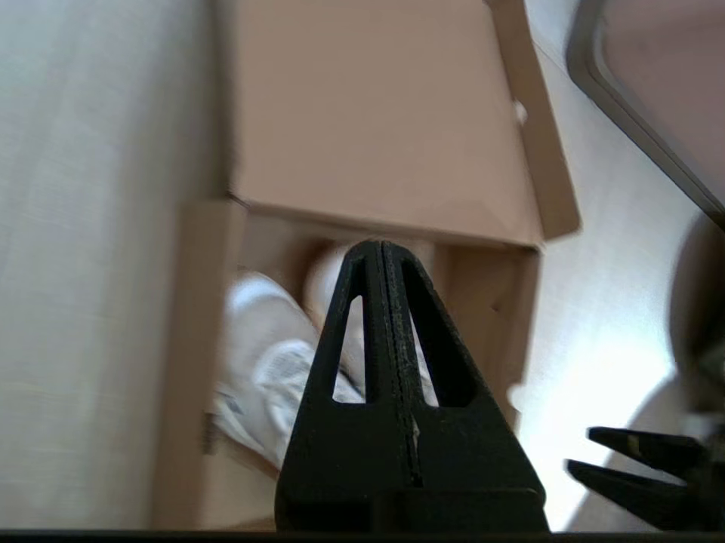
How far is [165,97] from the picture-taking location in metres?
0.337

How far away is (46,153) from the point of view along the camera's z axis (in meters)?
0.307

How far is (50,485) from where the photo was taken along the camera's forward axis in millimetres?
316

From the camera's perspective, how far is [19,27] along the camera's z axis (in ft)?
0.948

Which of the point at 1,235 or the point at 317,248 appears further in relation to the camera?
the point at 317,248

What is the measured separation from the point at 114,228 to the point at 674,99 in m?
0.750

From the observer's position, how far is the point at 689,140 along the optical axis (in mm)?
723

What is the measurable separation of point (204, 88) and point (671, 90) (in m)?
0.656

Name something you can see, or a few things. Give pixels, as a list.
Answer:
- shoes [265, 354]

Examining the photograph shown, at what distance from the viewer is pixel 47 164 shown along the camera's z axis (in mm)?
308

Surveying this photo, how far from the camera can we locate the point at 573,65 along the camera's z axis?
2.220ft

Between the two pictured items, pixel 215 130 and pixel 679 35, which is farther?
pixel 679 35

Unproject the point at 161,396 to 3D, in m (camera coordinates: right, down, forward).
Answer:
(-0.152, 0.094, 0.359)

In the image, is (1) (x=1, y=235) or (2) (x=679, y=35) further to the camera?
(2) (x=679, y=35)

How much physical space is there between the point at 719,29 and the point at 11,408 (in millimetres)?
815

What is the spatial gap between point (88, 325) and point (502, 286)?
36.0cm

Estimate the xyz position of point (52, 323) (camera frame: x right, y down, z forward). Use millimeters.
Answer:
(-211, 35, 320)

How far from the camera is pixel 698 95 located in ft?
2.296
